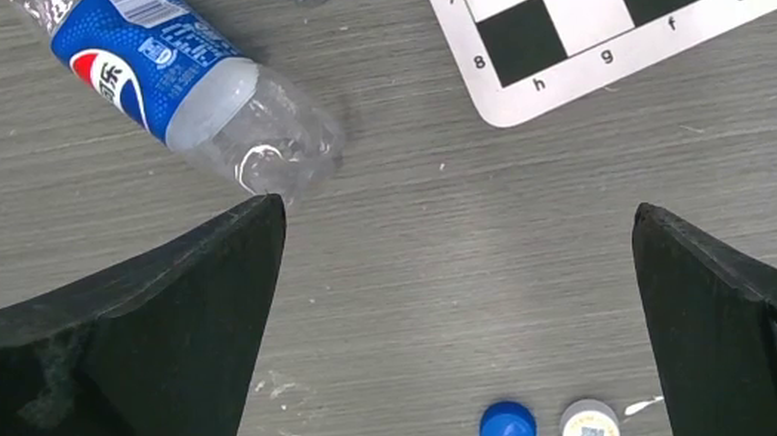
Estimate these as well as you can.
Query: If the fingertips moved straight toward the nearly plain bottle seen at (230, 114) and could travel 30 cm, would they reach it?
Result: yes
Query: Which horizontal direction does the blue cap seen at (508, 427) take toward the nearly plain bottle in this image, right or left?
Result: left
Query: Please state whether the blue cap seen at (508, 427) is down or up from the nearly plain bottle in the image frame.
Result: down
